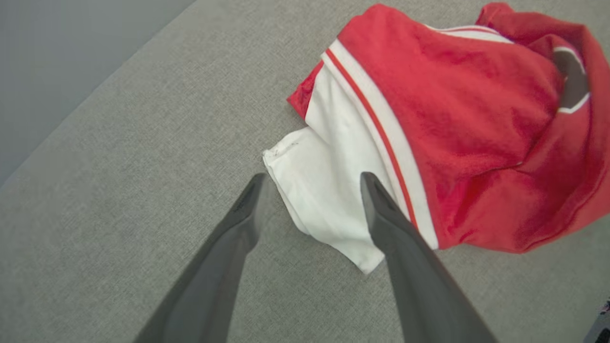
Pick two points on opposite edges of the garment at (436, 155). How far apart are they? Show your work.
Actual size ≈ 14.7 cm
Endpoints: (435, 29), (438, 248)
Size in the image = sqrt((438 - 435)^2 + (248 - 29)^2) = 219 px
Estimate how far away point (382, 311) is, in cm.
16.7
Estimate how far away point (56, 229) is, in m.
0.18
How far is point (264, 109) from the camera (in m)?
0.19
